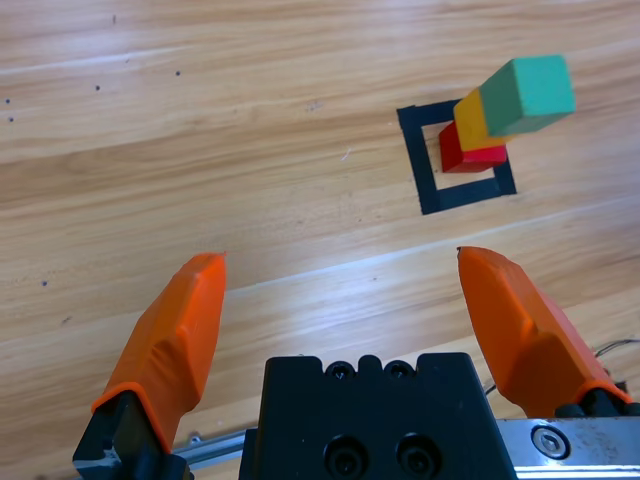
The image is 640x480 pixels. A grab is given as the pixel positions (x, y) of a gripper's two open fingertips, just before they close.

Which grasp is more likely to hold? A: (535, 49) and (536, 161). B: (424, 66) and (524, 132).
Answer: A

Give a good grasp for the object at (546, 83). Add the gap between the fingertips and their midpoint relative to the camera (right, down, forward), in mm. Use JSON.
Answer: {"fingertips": [[491, 59], [532, 151]], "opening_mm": 75, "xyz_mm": [142, -102, 288]}

